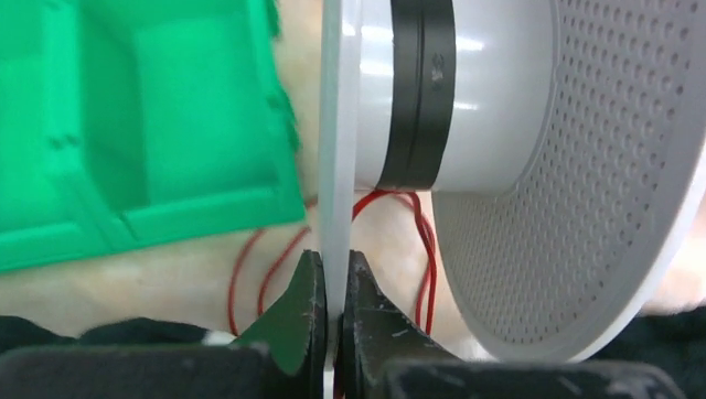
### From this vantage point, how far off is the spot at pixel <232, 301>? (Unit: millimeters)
Approximately 309 millimeters.

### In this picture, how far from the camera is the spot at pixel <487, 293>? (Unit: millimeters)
Approximately 166 millimeters.

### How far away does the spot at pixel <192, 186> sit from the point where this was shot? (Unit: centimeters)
Approximately 32.3 centimeters.

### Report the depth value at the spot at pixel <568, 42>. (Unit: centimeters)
Approximately 13.0 centimeters.

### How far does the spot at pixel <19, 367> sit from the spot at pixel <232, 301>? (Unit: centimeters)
Approximately 28.7 centimeters.

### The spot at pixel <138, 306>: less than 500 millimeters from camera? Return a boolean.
True

